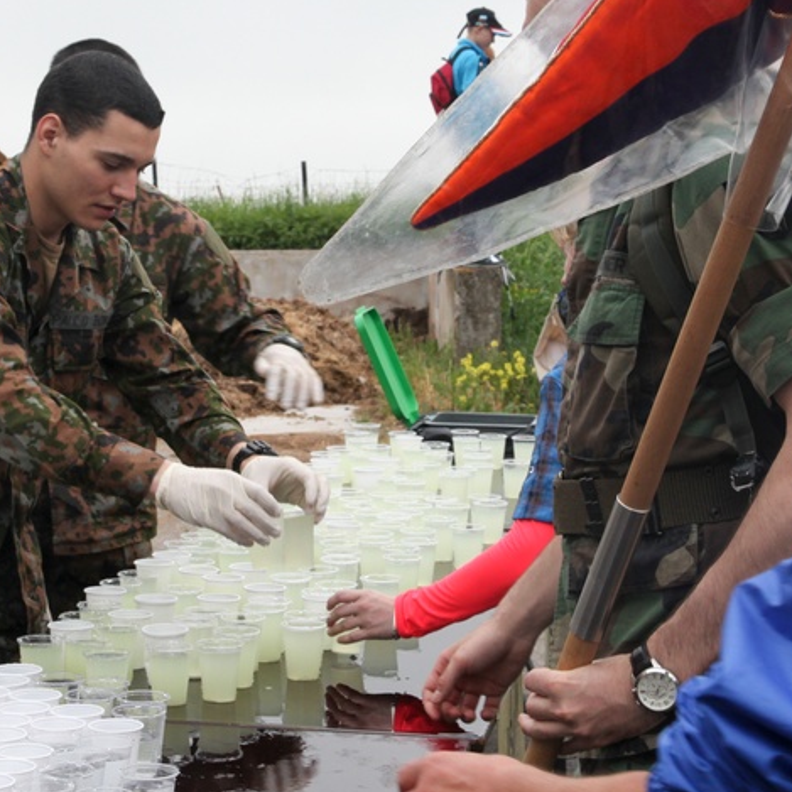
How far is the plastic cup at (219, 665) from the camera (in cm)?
315.6
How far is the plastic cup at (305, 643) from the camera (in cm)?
335.5
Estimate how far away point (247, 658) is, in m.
3.26
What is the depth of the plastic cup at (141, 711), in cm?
261.3
